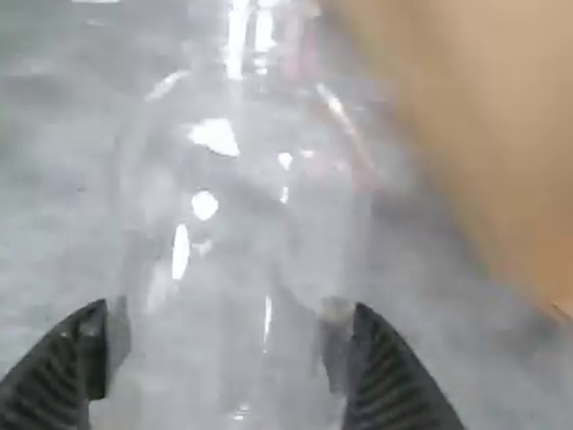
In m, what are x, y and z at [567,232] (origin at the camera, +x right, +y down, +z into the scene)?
(0.111, 0.007, 0.263)

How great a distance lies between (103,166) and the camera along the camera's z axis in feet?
0.711

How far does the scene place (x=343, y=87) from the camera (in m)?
0.233

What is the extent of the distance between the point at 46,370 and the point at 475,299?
18.6 cm

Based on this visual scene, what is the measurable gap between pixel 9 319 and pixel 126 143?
74mm

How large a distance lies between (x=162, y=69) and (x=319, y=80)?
0.056 m

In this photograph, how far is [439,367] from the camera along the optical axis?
25.5 cm

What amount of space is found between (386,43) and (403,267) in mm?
85

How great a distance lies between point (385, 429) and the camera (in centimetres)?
9.8

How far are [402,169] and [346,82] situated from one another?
39 millimetres

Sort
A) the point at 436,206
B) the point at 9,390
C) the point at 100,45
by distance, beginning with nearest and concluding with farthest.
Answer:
the point at 9,390, the point at 100,45, the point at 436,206

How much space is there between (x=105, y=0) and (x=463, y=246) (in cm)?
15.6

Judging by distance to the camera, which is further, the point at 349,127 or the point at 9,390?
the point at 349,127

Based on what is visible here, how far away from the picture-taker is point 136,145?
0.217 m

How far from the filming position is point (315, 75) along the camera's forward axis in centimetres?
23.0

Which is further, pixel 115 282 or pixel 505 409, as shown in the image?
pixel 505 409

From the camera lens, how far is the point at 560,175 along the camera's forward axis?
27.1 centimetres

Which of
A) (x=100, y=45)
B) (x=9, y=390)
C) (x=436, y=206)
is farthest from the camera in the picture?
(x=436, y=206)

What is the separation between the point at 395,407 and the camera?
0.102 m

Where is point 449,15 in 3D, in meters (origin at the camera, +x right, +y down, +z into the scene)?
(0.063, -0.077, 0.254)

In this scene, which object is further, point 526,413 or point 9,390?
point 526,413

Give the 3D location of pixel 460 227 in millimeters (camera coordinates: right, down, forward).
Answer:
(66, 5, 248)

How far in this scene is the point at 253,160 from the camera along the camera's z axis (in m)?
0.232
